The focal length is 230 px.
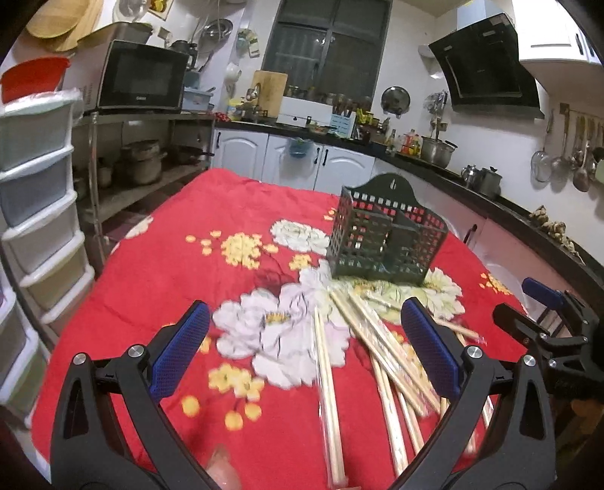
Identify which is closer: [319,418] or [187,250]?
[319,418]

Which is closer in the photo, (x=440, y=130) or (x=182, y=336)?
(x=182, y=336)

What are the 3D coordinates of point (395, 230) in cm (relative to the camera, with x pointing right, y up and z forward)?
(13.7, 1.3, 32.1)

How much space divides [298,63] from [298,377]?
2572 mm

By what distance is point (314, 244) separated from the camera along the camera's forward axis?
408 mm

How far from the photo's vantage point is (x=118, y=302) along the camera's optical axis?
192 mm

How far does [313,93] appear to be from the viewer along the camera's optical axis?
193.7cm

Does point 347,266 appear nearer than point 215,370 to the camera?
No

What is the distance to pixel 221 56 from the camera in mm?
1439

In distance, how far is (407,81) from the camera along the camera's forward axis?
1.755 m

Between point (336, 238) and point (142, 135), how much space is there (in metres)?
1.511

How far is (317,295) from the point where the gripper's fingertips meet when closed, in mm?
162

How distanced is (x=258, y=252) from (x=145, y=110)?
0.836 meters

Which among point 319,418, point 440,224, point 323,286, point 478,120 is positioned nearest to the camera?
point 319,418

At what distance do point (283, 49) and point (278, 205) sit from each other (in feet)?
7.516

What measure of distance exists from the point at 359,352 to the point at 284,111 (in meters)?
2.213

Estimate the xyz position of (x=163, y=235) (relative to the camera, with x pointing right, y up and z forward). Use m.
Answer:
(-0.223, 0.008, 0.328)

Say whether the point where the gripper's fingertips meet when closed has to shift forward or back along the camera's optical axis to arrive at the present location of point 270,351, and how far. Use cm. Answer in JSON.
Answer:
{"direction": "forward", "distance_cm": 6.9}

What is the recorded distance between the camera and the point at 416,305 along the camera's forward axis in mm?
97

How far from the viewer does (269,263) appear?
329mm

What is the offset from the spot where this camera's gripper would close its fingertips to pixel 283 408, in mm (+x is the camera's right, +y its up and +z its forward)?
(-14, -99, 19)

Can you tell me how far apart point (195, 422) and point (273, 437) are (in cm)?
6.0

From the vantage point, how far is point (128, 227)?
2.485 feet

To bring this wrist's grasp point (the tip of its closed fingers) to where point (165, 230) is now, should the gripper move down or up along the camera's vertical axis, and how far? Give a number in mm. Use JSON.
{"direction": "up", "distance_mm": 50}

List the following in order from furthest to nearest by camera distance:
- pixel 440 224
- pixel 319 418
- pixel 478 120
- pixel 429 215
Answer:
pixel 478 120
pixel 429 215
pixel 440 224
pixel 319 418

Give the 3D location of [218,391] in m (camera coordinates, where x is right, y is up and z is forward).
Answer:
(-0.067, -0.122, 0.150)

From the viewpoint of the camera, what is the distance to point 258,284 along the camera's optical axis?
0.284 m
